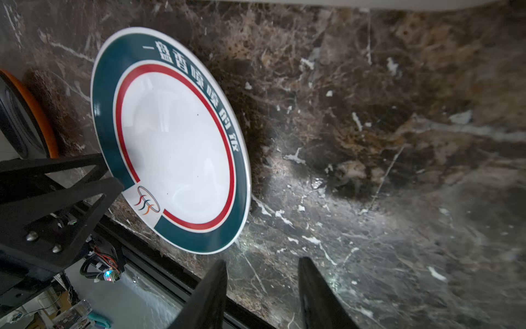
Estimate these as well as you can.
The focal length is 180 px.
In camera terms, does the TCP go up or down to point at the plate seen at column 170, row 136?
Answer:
up
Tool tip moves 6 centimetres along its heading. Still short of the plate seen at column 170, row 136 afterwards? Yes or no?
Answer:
yes
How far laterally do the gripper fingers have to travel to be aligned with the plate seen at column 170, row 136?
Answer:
7.8 centimetres to the left
